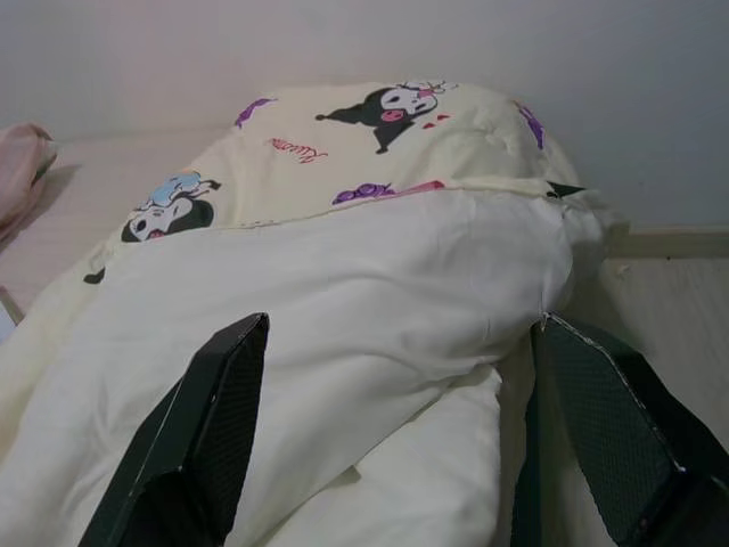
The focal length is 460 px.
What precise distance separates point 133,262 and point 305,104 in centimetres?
54.5

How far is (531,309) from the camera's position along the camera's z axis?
427 mm

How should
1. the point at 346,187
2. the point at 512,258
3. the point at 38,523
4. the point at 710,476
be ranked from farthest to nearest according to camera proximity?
the point at 346,187 > the point at 512,258 > the point at 38,523 > the point at 710,476

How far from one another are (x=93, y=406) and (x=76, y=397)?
0.052 feet

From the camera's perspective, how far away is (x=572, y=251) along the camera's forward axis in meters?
0.455

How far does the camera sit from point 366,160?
68.9 centimetres

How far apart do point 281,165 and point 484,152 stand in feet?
1.030

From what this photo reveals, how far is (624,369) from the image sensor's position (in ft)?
0.268

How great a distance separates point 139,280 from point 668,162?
3.045 feet

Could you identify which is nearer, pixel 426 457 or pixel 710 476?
pixel 710 476

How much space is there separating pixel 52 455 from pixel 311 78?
2.707 feet

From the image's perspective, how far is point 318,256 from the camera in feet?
1.378

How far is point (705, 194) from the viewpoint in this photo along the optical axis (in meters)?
0.891

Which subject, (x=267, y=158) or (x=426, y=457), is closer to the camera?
(x=426, y=457)

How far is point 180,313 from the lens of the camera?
0.412m

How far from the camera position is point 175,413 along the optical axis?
7.6 centimetres

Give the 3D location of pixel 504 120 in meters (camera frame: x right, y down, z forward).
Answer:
(0.227, -0.244, 0.746)

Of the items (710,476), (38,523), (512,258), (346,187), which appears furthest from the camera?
(346,187)

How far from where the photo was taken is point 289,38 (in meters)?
0.920

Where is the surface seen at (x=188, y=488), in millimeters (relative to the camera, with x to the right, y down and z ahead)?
(-26, 32, 69)

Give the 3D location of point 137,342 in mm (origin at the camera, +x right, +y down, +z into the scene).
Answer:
(-198, 62, 407)

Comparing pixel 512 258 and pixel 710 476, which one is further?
pixel 512 258

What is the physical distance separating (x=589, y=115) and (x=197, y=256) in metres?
0.771
